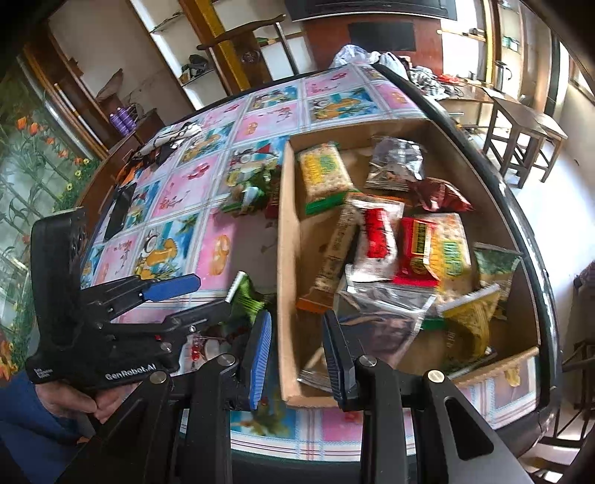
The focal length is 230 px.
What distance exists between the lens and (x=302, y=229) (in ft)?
0.792

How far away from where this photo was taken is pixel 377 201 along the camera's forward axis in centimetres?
20.0

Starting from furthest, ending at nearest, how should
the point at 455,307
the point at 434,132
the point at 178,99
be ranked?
the point at 178,99 → the point at 434,132 → the point at 455,307

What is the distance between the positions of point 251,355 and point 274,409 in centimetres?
12.4

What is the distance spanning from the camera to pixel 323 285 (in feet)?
0.597

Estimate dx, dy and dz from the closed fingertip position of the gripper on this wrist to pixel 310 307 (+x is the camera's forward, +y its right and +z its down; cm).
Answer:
(5.7, 1.3, 0.5)

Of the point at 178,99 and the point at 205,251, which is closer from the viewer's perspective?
the point at 205,251

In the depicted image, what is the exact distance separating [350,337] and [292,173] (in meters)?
0.220

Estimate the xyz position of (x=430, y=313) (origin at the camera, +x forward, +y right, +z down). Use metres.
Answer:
(0.136, 0.095, 0.039)

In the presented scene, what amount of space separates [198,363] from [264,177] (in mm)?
220

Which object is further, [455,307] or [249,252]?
[249,252]

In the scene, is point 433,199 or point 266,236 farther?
point 266,236

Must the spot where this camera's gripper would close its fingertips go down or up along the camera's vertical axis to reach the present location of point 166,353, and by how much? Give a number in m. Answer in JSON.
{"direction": "down", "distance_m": 0.019}

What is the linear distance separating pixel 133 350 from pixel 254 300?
10.8 cm

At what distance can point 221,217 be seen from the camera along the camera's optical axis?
292 mm

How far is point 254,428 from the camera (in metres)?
0.158

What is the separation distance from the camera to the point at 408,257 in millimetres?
153

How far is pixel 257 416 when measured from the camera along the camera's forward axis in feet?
0.537

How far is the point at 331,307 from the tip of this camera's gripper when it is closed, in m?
0.056

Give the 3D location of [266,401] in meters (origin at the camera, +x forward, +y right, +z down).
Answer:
(0.170, -0.024, 0.126)

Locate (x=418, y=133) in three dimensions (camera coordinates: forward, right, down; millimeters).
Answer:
(246, 171, -169)

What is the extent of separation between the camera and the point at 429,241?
151 mm

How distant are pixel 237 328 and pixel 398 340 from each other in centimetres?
14.8

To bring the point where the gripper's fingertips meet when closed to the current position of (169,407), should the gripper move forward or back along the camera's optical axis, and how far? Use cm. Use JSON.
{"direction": "back", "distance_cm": 7.5}

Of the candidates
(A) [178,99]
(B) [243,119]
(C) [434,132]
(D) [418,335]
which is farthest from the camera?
(A) [178,99]

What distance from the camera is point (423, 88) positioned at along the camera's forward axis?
3.252 ft

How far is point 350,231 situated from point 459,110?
68.27 inches
